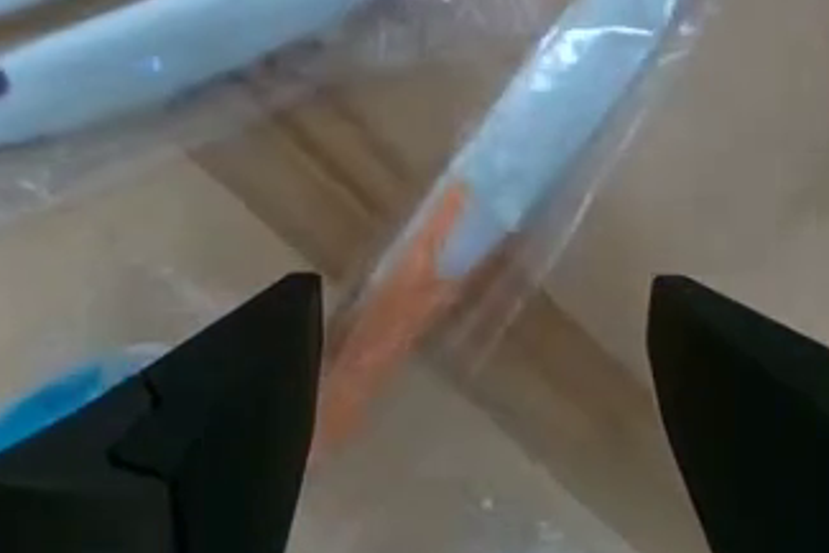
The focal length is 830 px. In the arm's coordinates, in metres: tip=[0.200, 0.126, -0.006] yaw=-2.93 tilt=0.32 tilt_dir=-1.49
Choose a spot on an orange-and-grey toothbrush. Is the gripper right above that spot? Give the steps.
Orange-and-grey toothbrush: at (542, 177)
Where the gripper would land: (481, 294)
Error right in the image ≈ 0.009 m
Error up in the image ≈ 0.017 m
Image right, in the arm's axes = (cos(yaw), sin(yaw)) = (cos(-2.93), sin(-2.93)) = (-0.978, -0.210)
Image up, in the arm's axes = (-sin(yaw), cos(yaw)) = (0.210, -0.978)
Move = error right × image right + error up × image up = 0.009 × (-0.978, -0.210) + 0.017 × (0.210, -0.978) = (-0.005, -0.019) m
Goal = tip + move = (0.200, 0.126) + (-0.005, -0.019) = (0.195, 0.107) m
Length of the move = √((-0.005)² + (-0.019)²) = 0.01965 m
Lined up (within 0.02 m)? 0.01965 < 0.02, so yes
